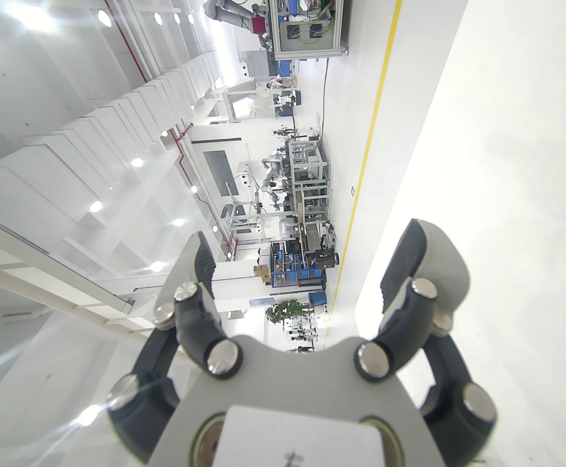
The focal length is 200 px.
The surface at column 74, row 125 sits 276.3 cm from the camera.
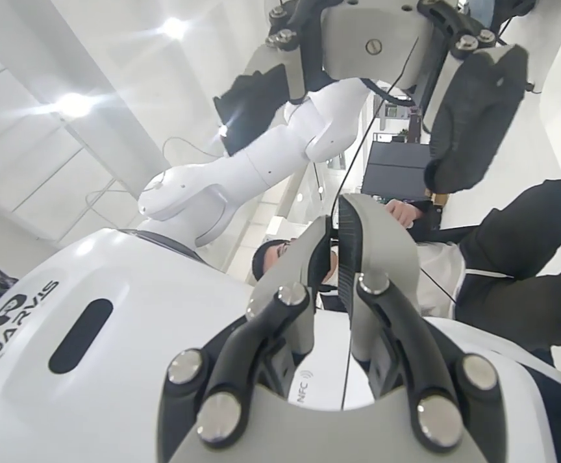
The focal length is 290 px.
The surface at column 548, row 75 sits 32.5 cm from the camera.
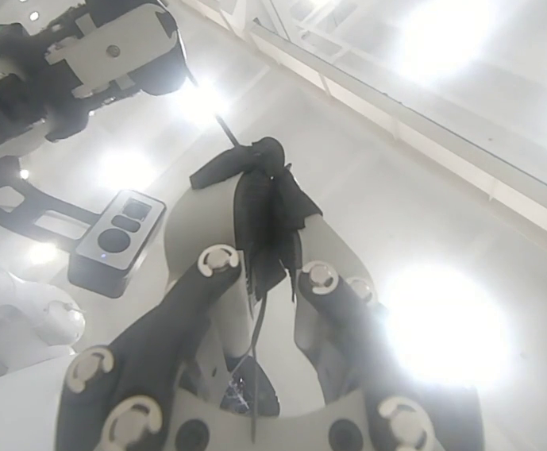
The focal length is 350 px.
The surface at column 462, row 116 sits 331.8 cm from the camera.
